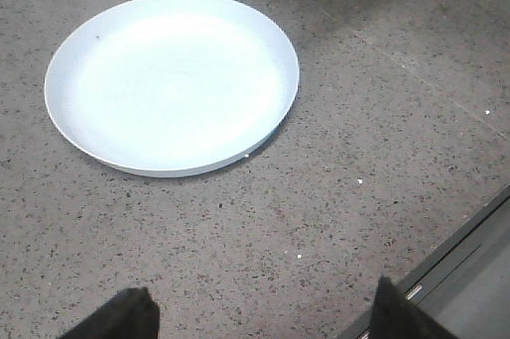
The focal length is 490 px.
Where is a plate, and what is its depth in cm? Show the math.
Location: (165, 86)
Edge pixels: (45, 87), (297, 87)
Span in pixels = 297 - 45 = 252 px
True span ≈ 18.2 cm
Distance from the camera = focal length * true span / span in pixels = 490 * 18.2 / 252 = 35.4 cm
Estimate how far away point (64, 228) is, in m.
0.312
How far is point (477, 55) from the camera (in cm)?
40.1
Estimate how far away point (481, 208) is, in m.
0.321
